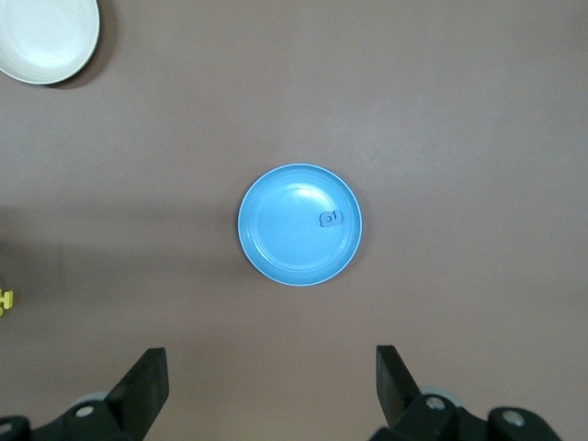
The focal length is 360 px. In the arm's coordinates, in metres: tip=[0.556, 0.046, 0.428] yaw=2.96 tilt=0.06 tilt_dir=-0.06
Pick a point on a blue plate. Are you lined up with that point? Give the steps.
Blue plate: at (299, 213)
Going straight down, the gripper lands at: (302, 226)
Error right in the picture ≈ -0.006 m
Error up in the picture ≈ 0.021 m
Picture right, in the arm's axes = (cos(yaw), sin(yaw)) = (cos(2.96), sin(2.96)) = (-0.984, 0.181)
Picture up, in the arm's axes = (-sin(yaw), cos(yaw)) = (-0.181, -0.984)
Move = error right × picture right + error up × picture up = -0.006 × (-0.984, 0.181) + 0.021 × (-0.181, -0.984) = (0.002, -0.022) m
Target = tip + move = (0.556, 0.046) + (0.002, -0.022) = (0.558, 0.024) m
Distance to move = √(0.002² + (-0.022)²) = 0.022 m
Lined up (within 0.02 m)? 0.022 ≥ 0.02, so no
